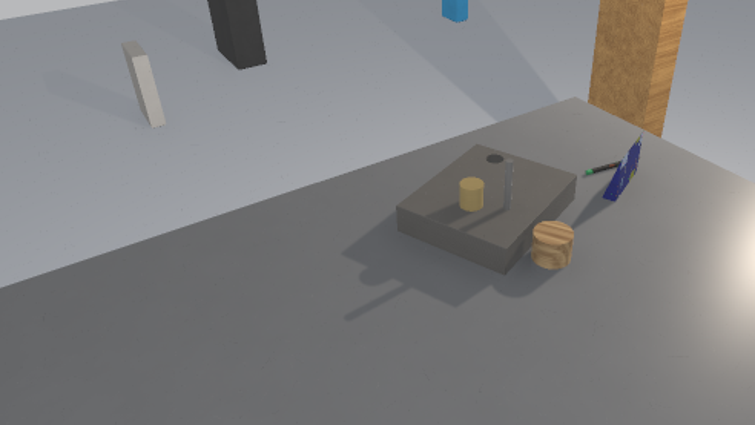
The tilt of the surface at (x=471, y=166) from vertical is 90°.
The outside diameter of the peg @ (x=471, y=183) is 3.0 cm.
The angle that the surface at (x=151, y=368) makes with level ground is 0°.
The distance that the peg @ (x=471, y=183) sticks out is 3.1 cm.
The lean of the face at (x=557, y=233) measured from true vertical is 90°.
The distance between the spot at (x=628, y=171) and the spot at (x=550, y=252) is 22.1 cm.
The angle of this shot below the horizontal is 35°.
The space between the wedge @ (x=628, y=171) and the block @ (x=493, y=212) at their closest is 3.8 cm.
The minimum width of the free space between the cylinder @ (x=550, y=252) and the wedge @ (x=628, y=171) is 13.0 cm.
